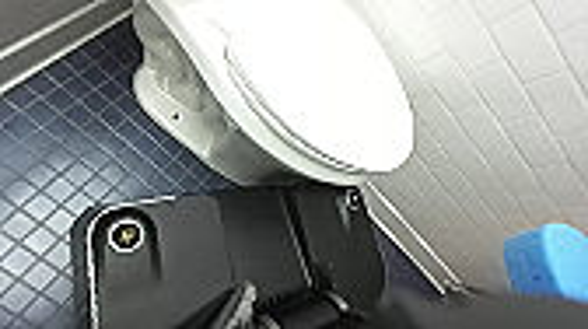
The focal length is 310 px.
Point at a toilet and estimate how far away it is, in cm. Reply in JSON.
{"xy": [267, 85], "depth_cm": 52.0}
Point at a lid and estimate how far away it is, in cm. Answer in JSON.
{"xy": [309, 57], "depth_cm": 58.7}
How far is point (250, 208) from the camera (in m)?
0.705
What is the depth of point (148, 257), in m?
0.526
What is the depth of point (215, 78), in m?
0.531
